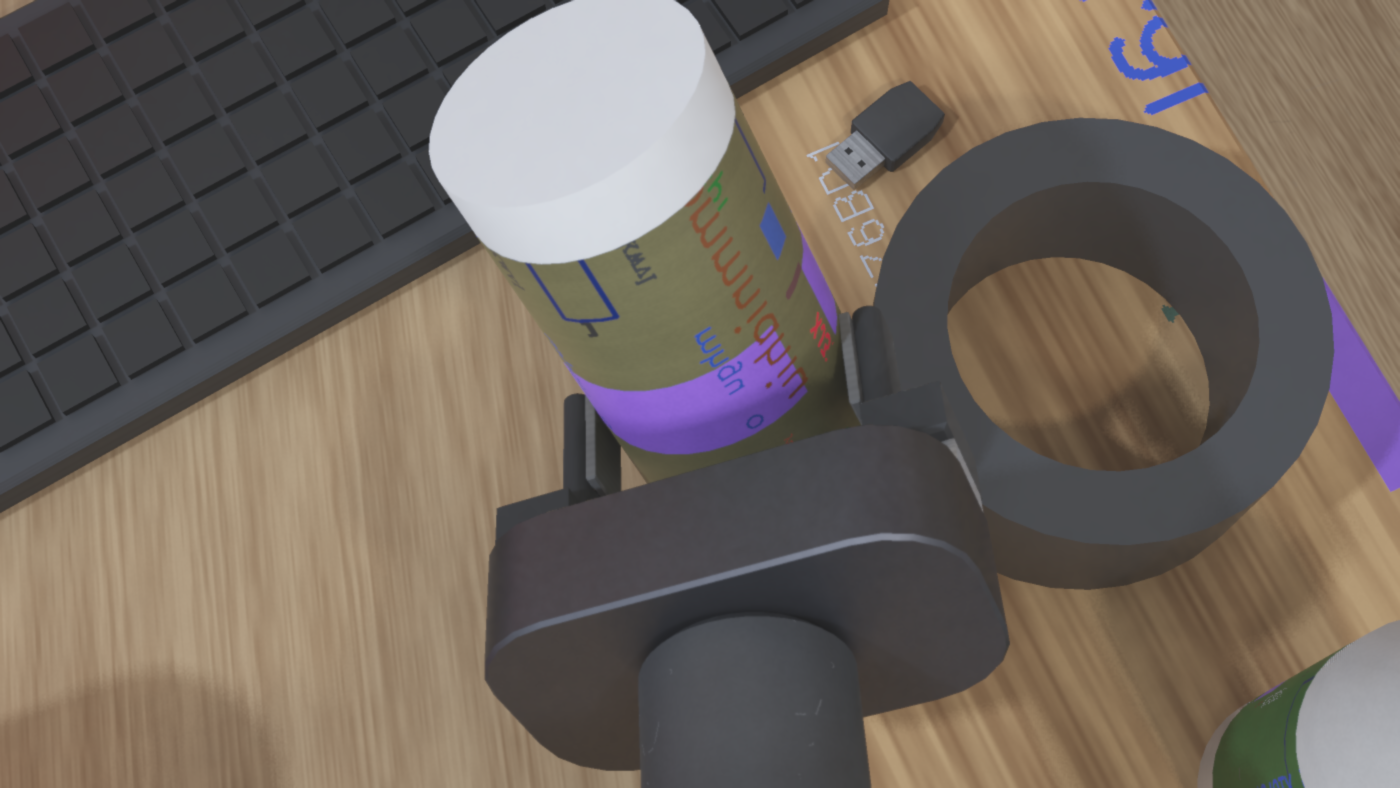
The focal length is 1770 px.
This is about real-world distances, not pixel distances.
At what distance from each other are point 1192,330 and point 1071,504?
0.090 metres

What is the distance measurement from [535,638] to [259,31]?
250 mm

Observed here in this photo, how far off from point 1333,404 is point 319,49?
11.61 inches

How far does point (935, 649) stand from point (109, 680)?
234mm

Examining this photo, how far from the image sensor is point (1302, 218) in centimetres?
125.2

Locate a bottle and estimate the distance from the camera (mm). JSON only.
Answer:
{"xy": [645, 233], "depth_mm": 315}

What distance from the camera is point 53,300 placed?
0.474 metres

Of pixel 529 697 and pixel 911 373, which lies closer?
pixel 529 697

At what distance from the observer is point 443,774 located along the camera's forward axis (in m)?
0.448

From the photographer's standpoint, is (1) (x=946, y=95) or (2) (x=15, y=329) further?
(1) (x=946, y=95)

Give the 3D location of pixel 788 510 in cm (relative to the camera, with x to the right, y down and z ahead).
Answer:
(1.6, 2.1, 31.5)

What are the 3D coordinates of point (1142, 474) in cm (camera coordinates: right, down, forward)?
(10.5, 1.9, 42.2)

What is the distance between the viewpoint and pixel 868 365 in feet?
1.176

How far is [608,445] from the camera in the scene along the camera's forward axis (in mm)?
382

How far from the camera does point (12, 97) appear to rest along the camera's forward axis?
1.620ft

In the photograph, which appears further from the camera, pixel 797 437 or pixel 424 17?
pixel 424 17

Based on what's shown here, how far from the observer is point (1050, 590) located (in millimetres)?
462

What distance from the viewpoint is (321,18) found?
504mm

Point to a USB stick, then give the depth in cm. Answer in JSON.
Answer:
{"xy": [886, 134], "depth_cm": 49.7}
